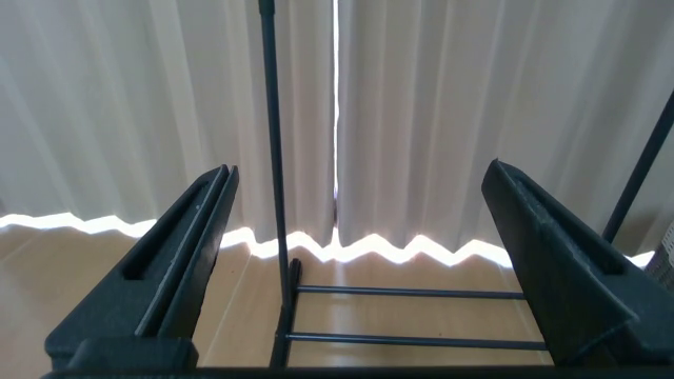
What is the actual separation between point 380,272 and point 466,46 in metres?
0.691

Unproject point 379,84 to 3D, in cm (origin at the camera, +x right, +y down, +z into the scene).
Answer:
(12.0, -27.9, 91.3)

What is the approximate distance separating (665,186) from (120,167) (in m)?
1.652

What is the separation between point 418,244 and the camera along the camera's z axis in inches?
45.60

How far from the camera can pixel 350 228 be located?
1138mm

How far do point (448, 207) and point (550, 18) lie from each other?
1.821 feet

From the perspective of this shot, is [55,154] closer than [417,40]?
No

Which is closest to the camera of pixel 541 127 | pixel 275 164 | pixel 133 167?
pixel 275 164

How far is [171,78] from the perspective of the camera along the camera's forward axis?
3.122 feet

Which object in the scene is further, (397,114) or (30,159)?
(30,159)

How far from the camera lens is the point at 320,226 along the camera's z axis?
114.1cm

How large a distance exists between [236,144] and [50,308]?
704 millimetres

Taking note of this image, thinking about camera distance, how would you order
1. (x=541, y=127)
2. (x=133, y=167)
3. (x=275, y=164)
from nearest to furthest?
1. (x=275, y=164)
2. (x=541, y=127)
3. (x=133, y=167)

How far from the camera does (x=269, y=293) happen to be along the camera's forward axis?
3.309ft

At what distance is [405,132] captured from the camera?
0.953 m

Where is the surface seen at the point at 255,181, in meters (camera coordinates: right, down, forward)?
(-0.244, -0.024, 1.063)

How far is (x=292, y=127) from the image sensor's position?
1.007 m

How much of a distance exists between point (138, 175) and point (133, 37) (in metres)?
0.437

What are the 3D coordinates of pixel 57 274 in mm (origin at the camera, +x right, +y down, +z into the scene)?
(-881, 270, 1081)

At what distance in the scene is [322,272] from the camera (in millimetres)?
1101

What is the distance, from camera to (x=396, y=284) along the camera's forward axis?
1.052 m

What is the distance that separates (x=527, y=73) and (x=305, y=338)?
0.875 m

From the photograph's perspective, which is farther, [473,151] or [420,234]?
[420,234]
